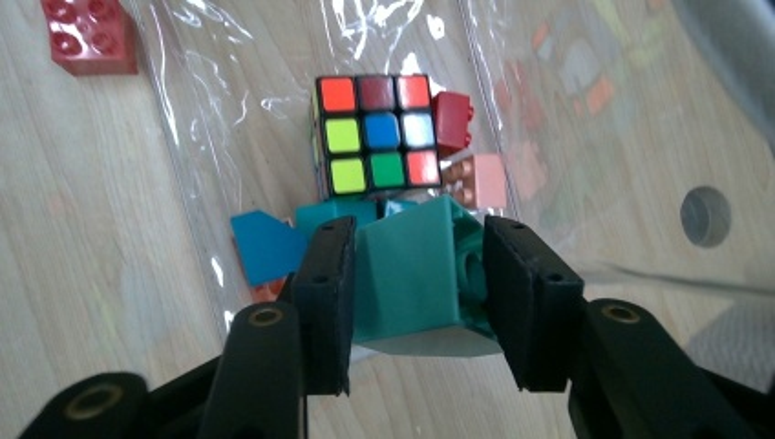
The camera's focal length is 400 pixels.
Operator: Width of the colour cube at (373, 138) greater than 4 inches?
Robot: Nope.
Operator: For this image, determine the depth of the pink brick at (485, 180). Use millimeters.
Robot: Estimated at 229 millimeters.
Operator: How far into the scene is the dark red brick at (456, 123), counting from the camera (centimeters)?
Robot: It's about 22 centimeters away.
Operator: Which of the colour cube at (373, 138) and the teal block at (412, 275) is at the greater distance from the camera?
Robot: The colour cube, it's more distant.
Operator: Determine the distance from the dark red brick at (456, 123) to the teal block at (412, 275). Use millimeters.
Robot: approx 149 millimeters
